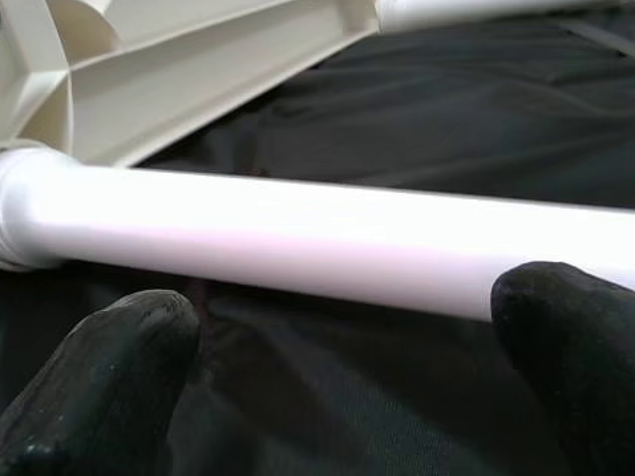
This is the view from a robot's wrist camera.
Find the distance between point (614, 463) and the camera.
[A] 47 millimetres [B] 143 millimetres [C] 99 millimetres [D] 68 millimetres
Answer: [D] 68 millimetres
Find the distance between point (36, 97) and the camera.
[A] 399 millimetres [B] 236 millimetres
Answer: [B] 236 millimetres
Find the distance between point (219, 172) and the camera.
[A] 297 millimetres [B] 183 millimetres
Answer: [A] 297 millimetres
